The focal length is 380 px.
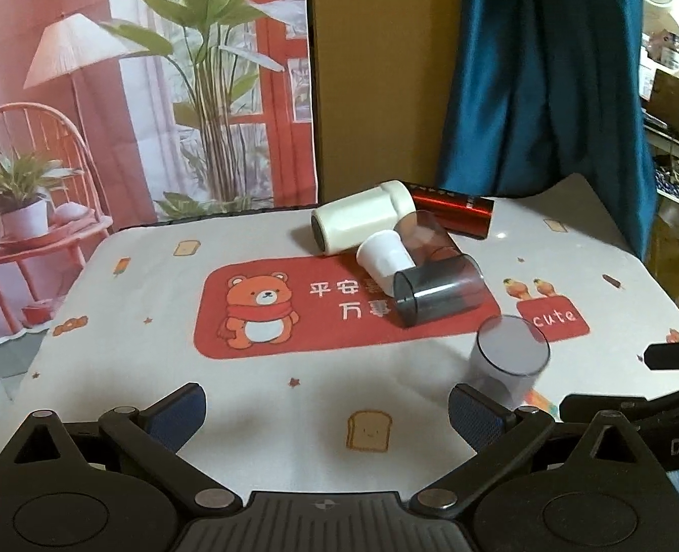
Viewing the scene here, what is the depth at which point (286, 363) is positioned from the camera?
386mm

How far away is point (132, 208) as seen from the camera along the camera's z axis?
0.749m

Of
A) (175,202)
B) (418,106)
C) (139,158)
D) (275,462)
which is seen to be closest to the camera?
(275,462)

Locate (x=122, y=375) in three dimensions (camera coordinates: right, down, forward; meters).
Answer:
(-0.245, 0.109, 0.366)

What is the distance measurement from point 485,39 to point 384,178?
35.7cm

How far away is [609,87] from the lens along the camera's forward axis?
396 millimetres

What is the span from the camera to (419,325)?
418 millimetres

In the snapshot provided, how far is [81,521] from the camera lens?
0.042 m

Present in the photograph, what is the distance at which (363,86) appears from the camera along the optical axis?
662 mm

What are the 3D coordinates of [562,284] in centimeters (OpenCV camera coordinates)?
(32.3, 0.8, 48.0)

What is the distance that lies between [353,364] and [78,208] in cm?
71.2

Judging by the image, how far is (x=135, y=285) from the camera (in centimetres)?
49.2

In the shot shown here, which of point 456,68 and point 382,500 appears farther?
point 456,68

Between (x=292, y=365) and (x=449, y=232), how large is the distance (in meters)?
0.339

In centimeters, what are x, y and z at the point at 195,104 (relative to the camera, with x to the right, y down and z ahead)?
(-28.3, -34.7, 66.5)

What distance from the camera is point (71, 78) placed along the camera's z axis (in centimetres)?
52.4

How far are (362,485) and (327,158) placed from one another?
685 millimetres

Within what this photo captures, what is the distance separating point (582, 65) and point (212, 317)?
637mm

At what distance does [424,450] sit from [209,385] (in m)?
0.222

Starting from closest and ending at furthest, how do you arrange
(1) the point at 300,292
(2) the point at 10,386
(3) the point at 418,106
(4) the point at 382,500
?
(4) the point at 382,500, (1) the point at 300,292, (3) the point at 418,106, (2) the point at 10,386

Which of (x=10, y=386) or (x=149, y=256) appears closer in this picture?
(x=149, y=256)

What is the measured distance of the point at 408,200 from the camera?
50.8 centimetres

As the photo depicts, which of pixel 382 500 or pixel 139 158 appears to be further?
pixel 139 158
